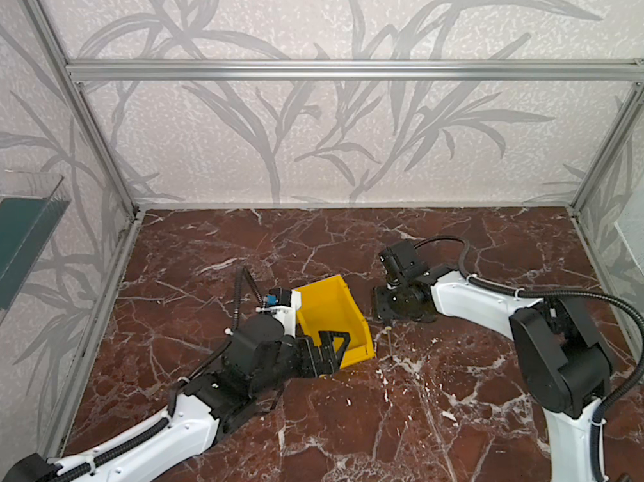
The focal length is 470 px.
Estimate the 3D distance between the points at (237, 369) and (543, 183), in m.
0.972
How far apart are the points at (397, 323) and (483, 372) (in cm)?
19.9
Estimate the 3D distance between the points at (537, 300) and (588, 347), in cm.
7.7
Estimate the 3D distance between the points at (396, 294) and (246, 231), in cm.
47.7
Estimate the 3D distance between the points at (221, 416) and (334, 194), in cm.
76.9
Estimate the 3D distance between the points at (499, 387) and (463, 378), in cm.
7.0
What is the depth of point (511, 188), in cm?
125.5
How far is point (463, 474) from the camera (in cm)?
82.2
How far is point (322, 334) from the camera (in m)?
0.737
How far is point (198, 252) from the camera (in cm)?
114.7
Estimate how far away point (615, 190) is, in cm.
114.3
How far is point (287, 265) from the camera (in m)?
1.121
